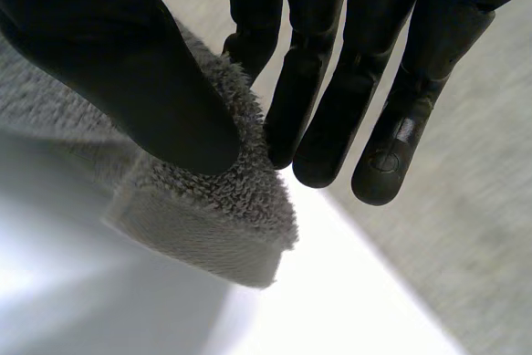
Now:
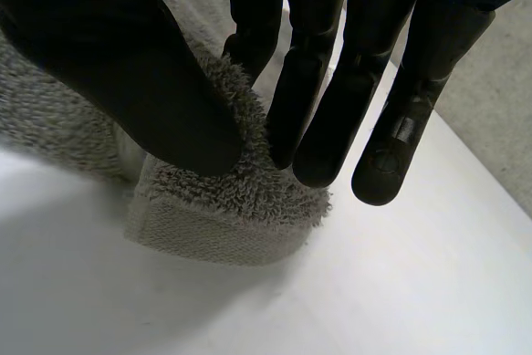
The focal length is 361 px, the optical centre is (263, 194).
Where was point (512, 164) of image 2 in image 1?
[430, 282]
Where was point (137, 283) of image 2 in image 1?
out of view
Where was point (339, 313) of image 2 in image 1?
out of view
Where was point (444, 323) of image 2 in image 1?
out of view
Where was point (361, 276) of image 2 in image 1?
out of view
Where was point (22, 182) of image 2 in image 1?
out of view
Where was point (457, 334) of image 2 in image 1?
out of view
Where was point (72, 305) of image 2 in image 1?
out of view
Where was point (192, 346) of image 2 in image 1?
out of view
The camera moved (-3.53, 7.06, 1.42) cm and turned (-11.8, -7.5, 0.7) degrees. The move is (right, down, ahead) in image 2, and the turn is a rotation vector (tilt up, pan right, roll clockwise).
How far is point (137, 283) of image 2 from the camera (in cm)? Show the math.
Same point in image 1: out of view, so can't triangulate
Depth by eye ≈ 12.8 cm
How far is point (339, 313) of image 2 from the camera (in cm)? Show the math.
Same point in image 1: out of view, so can't triangulate
Depth by eye ≈ 18.0 cm
